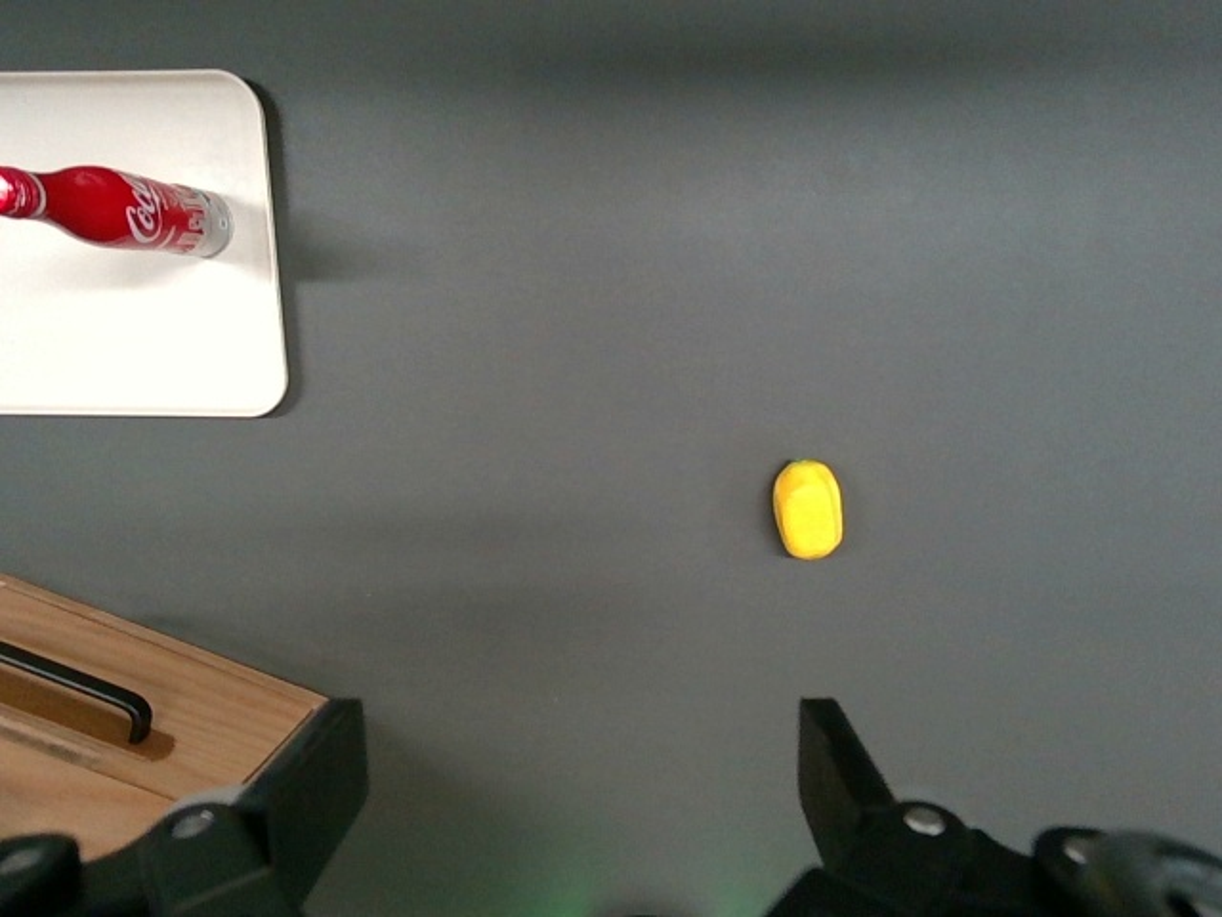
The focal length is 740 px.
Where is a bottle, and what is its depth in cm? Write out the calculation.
Pixel: (126, 207)
Edges: (107, 247), (120, 170)
Apparent size = √((120 - 107)² + (247 - 170)²) = 78 px
Actual size ≈ 5.1 cm
Depth = focal length · actual size / apparent size = 740 · 5.1 / 78 = 48.4 cm
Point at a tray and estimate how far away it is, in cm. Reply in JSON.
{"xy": [134, 344], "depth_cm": 61.0}
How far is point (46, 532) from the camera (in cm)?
65.1
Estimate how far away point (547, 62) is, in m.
0.54
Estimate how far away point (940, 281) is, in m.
0.56
